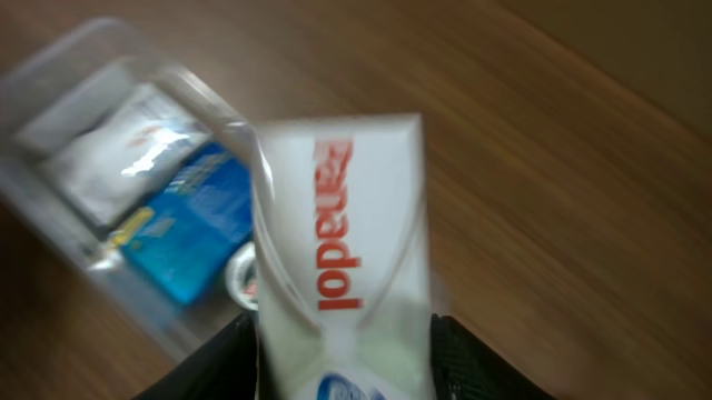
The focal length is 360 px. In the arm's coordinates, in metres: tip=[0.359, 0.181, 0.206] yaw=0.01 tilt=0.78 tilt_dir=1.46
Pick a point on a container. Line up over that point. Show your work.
Container: pixel (97, 59)
Spot straight below the gripper: (351, 331)
Gap right in the image ≈ -0.184 m
Gap up in the image ≈ 0.197 m
Image right, in the arm's axes = (cos(yaw), sin(yaw)) = (cos(0.01), sin(0.01)) = (1.000, 0.010)
Image up, in the arm's axes = (-sin(yaw), cos(yaw)) = (-0.010, 1.000)
Move = gap right · image right + gap up · image up = -0.184 · (1.000, 0.010) + 0.197 · (-0.010, 1.000) = (-0.186, 0.195) m
Target = tip + move = (0.359, 0.181) + (-0.186, 0.195) = (0.173, 0.376) m
Distance to move = √((-0.186)² + 0.195²) = 0.269 m
Lined up before moving (within 0.02 m)? 0.269 ≥ 0.02, so no
